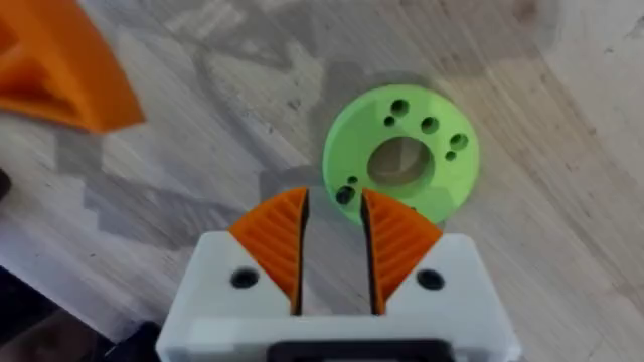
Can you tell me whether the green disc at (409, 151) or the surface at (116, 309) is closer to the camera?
The green disc at (409, 151) is closer to the camera.

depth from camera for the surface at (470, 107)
22 cm or so.

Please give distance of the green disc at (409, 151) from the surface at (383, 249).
~8 cm

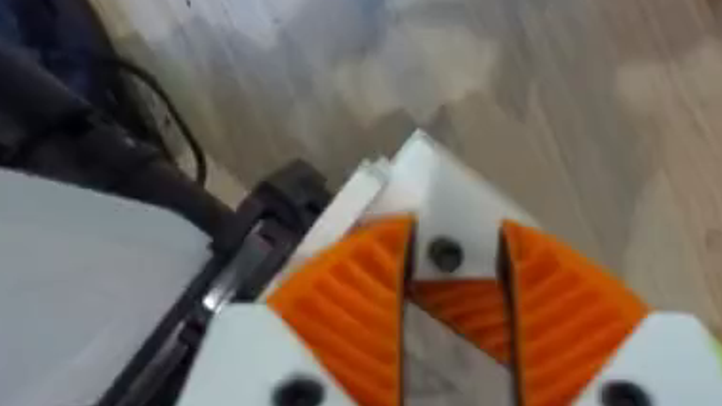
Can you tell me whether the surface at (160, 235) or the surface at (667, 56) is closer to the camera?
The surface at (160, 235) is closer to the camera.

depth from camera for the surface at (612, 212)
36 cm or so.

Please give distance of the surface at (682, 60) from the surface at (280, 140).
~21 cm

